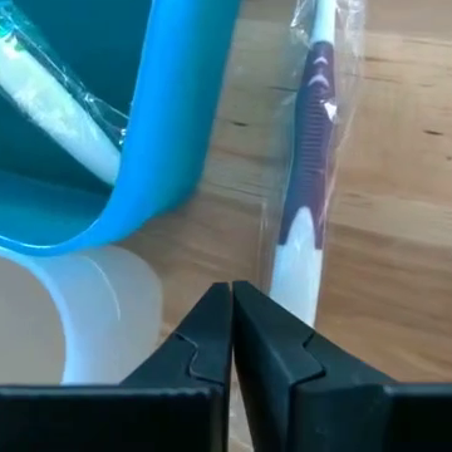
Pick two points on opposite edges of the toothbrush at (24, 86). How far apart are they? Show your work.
Physical size ≈ 1.4 cm
Edges: (12, 98), (44, 68)
Size in pixels = √((44 - 12)² + (98 - 68)²) = 44 px
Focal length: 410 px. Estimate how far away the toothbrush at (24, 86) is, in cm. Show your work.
Depth = focal length × physical size / size in pixels = 410 × 1.4 / 44 = 13.0 cm
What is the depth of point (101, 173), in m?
0.135
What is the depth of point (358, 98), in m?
0.125
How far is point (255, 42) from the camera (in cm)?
13.4
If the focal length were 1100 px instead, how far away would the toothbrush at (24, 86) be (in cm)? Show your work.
Depth = focal length × physical size / size in pixels = 1100 × 1.4 / 44 = 35.0 cm
